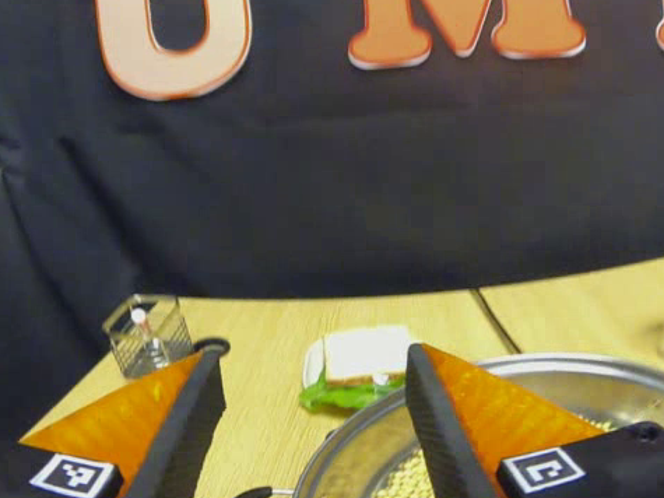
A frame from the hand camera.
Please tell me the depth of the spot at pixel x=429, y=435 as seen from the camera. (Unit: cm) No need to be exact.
11 centimetres.
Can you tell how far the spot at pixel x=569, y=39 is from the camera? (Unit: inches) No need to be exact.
21 inches.
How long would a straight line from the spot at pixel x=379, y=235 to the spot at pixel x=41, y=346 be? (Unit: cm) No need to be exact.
67 centimetres.
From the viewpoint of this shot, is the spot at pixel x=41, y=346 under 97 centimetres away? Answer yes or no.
Yes.
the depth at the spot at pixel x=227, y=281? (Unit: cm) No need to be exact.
82 centimetres.
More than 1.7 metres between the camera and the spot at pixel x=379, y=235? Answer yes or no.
No.
